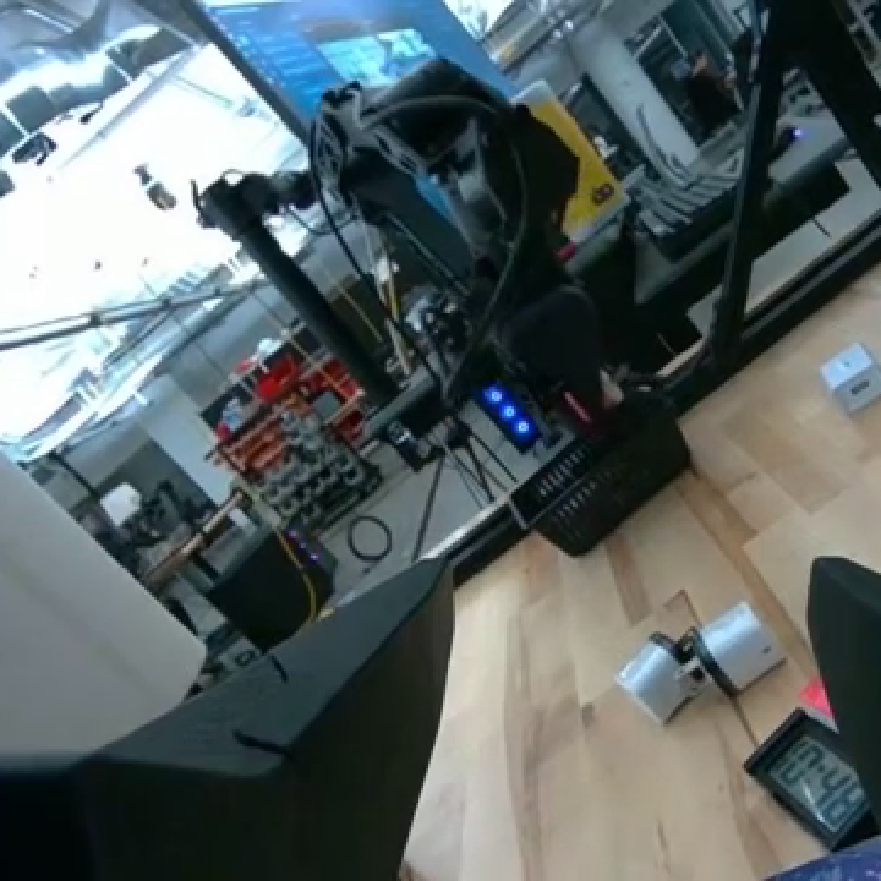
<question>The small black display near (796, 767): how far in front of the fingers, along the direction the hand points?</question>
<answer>~5.8 inches</answer>
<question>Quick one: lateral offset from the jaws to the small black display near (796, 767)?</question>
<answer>Right 3.1 inches</answer>
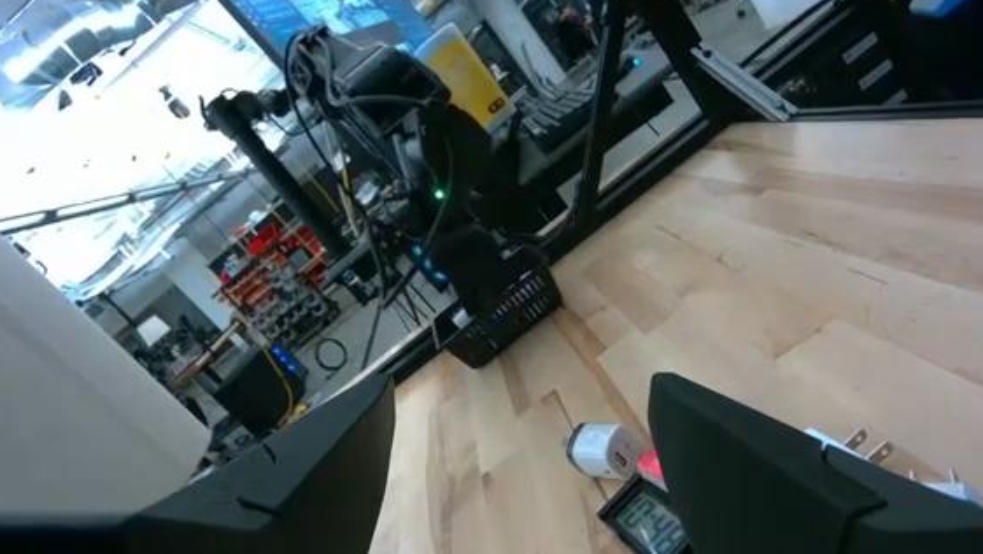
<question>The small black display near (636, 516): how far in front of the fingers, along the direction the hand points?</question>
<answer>~5.8 inches</answer>
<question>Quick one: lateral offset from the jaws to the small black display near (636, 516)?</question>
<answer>Right 3.0 inches</answer>
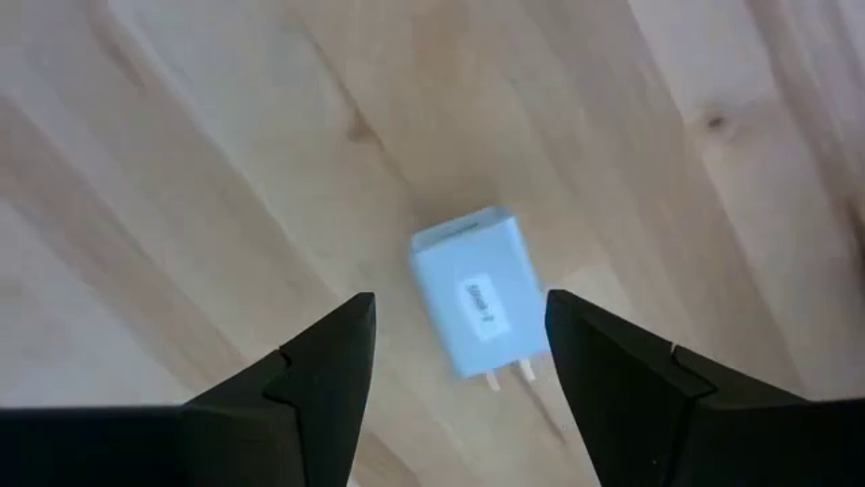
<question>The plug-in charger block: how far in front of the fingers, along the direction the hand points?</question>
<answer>~1.1 inches</answer>
